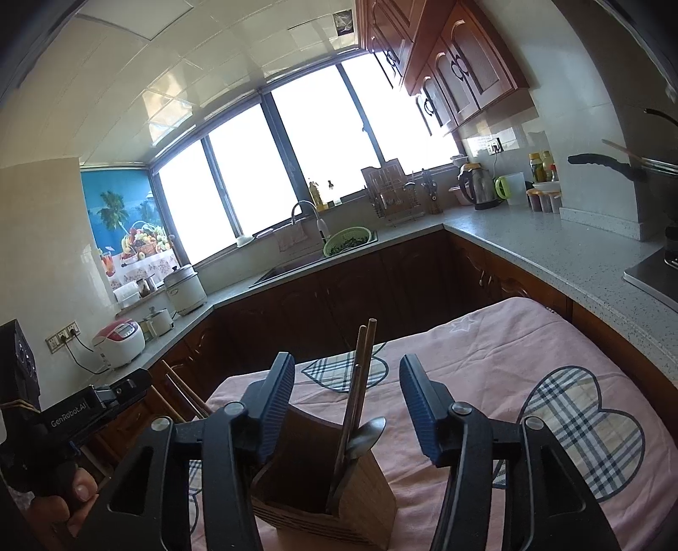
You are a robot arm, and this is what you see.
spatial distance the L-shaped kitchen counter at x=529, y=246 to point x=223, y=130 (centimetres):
259
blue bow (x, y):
No blue bow in this image.
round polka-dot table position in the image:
Not found.
